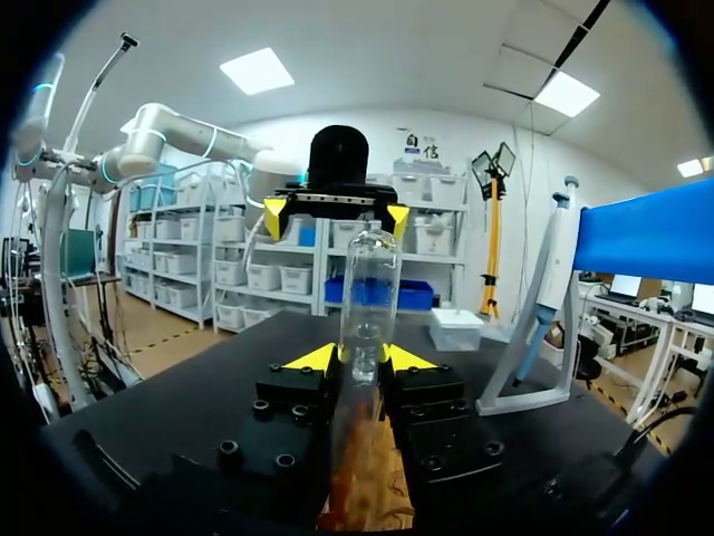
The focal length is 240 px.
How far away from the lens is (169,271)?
7.192ft

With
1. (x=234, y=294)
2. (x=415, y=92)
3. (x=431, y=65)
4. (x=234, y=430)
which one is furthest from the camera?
(x=234, y=294)

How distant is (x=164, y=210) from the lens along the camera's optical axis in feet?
7.39

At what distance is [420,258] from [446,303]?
0.46m

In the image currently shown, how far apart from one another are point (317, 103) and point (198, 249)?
2.11 m

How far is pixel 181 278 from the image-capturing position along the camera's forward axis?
213.7cm

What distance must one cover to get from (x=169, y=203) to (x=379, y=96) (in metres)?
3.17

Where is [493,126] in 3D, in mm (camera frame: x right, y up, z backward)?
(1534, 1559, -2097)

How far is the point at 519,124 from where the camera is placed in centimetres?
200.4

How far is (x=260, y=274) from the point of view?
197.3cm

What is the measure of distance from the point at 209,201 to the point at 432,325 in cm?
256.2

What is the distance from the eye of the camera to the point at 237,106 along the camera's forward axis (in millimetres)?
2189

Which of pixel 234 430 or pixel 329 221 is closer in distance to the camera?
pixel 234 430

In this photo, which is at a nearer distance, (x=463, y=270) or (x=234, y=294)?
(x=463, y=270)

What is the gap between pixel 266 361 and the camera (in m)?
0.37

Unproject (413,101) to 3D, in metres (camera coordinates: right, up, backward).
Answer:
(0.565, 1.749, -2.106)

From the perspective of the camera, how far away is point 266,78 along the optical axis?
1.67 m

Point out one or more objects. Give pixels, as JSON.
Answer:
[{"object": "clear test tube", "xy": [368, 285]}]
